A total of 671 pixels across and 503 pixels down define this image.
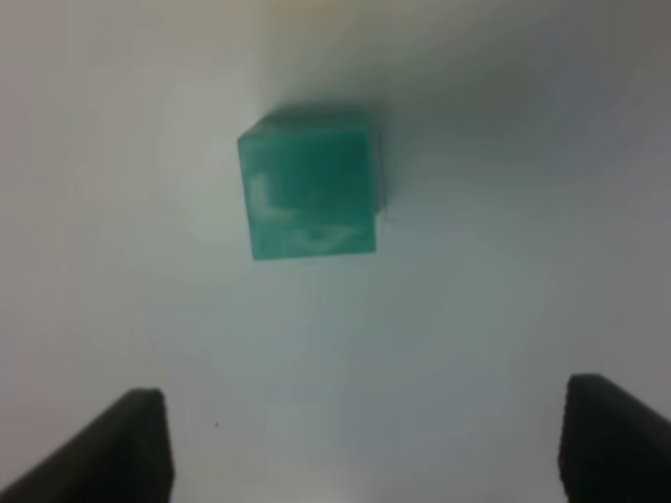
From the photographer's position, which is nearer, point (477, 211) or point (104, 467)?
point (104, 467)

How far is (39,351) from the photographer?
258 mm

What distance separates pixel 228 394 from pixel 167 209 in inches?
3.13

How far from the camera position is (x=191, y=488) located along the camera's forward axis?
27.6 cm

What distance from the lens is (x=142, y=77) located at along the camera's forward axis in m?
0.224

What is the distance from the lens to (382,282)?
24.3 cm

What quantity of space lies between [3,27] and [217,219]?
0.097 m

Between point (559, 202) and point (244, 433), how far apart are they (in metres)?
0.154

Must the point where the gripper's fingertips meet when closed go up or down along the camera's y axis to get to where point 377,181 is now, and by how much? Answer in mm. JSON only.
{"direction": "up", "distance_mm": 54}

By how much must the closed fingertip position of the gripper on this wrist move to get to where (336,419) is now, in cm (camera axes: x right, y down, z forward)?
(-0.3, 3.9, 14.2)

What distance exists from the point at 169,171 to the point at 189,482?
134mm

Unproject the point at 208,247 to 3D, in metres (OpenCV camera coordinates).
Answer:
(-0.049, -0.002, 0.242)

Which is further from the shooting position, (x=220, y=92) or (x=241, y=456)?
(x=241, y=456)

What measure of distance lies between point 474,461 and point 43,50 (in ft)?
0.743

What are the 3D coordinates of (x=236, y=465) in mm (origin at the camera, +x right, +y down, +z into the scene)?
(-43, 90, 271)

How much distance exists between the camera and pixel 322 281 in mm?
244

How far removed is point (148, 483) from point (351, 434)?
6.50 inches

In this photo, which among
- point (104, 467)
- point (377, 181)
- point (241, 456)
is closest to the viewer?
point (104, 467)

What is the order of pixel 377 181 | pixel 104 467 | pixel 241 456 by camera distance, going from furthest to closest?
pixel 241 456 → pixel 377 181 → pixel 104 467

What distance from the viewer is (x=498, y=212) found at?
0.234 meters

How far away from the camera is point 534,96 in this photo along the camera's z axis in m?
0.221

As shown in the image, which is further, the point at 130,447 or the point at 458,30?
the point at 458,30

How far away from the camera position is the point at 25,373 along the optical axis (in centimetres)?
26.1

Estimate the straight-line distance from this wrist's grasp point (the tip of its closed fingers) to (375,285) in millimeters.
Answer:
126

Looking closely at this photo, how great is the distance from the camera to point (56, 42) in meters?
0.222

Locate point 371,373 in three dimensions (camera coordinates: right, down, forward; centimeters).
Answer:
(1.4, 4.8, 25.5)

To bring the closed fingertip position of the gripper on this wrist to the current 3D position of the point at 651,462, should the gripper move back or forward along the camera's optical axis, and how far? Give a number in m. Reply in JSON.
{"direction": "back", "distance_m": 0.032}
